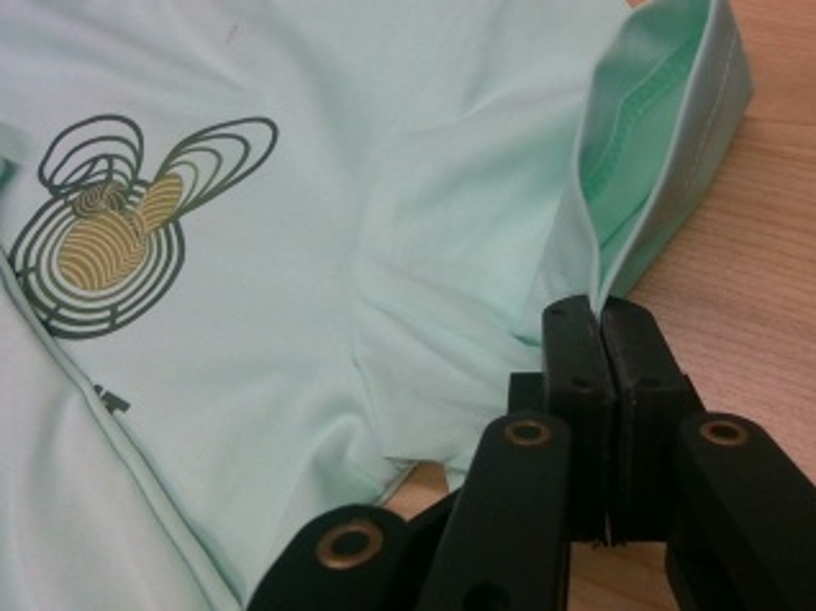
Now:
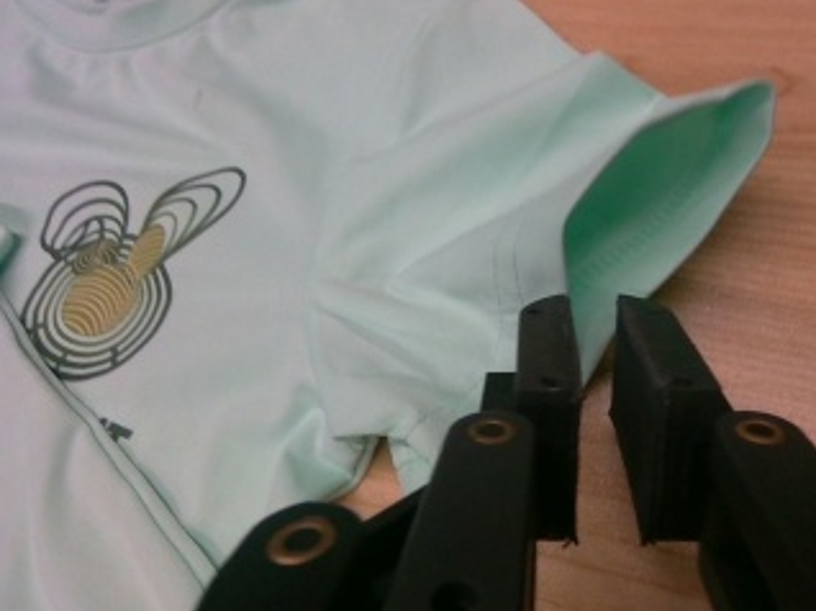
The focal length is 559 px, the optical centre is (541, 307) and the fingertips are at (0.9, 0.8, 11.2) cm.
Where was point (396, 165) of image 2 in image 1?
[459, 145]
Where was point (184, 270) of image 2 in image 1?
[201, 230]
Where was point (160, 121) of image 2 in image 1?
[184, 54]
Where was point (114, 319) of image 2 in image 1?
[116, 274]
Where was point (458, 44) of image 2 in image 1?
[531, 19]
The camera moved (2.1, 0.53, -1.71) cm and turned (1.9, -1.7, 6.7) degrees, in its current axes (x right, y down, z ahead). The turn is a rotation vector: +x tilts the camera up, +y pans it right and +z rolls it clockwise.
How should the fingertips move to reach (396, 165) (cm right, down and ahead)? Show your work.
In image 1: (459, 145)
Lens distortion: small
Without the rotation = (459, 145) rotated by (-1.9, 1.7, -6.7) degrees = (459, 175)
Disparity in x = 459 - 396 = 63 px
Pixels from centre = 459 - 541 = -82 px
Depth = (focal length * move right - pixels from centre * move ahead) / disparity = (559 * 2.1 - (-82) * (-1.71)) / 63 = (1173.9 - 140.22) / 63 = 1033.68 / 63 = 16.4 cm
Right of the camera = (x - centre x) * depth / focal length = (396 - 541) * 16.4 / 559 = -4.3 cm
Down from the camera = (y - centre y) * depth / focal length = (165 - 307) * 16.4 / 559 = -4.2 cm
Offset = (right, down, depth) - fingertips = (-4.3, -4.2, 16.4) - (0.9, 0.8, 11.2) = (-5.2, -5.0, 5.2) cm
If I closed now, would that point be between the fingertips? no
